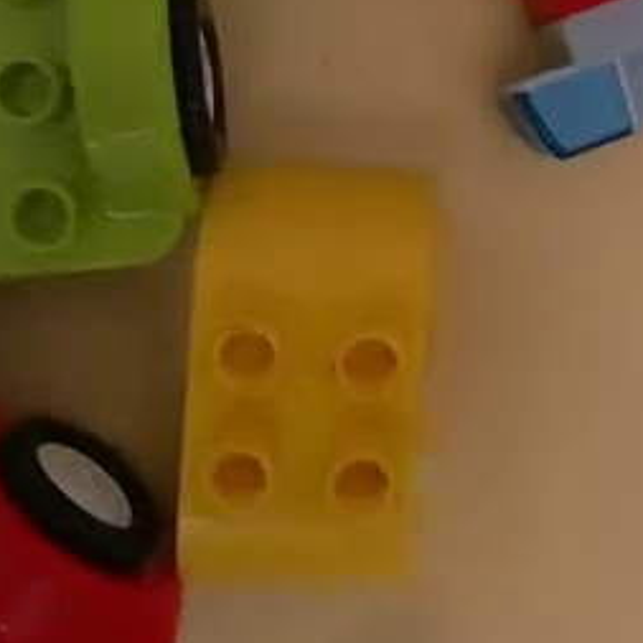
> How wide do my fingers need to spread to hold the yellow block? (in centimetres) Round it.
3 centimetres
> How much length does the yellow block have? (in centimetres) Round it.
6 centimetres
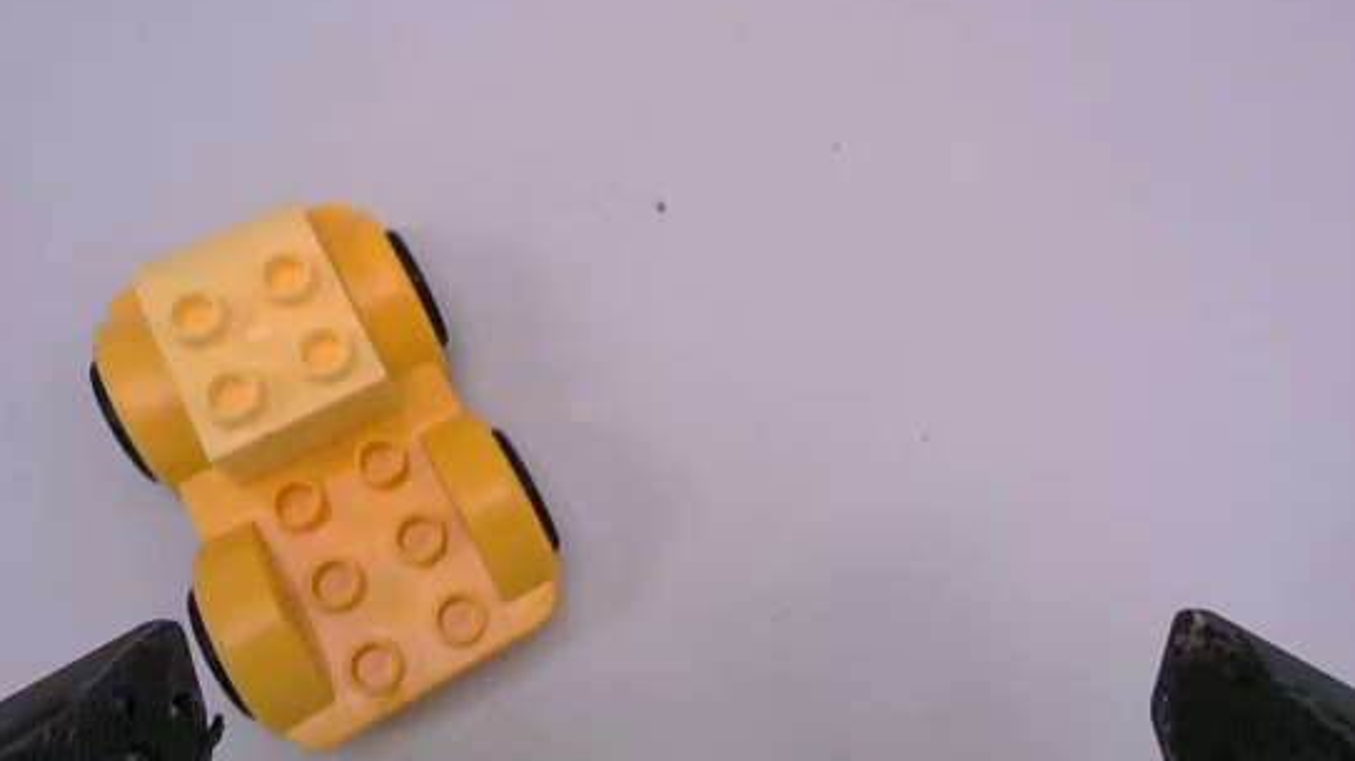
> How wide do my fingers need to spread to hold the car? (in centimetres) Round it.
5 centimetres
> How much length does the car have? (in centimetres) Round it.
9 centimetres
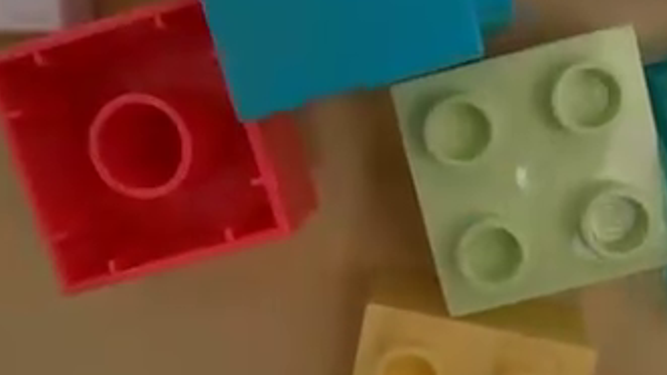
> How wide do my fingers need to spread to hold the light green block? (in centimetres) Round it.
3 centimetres
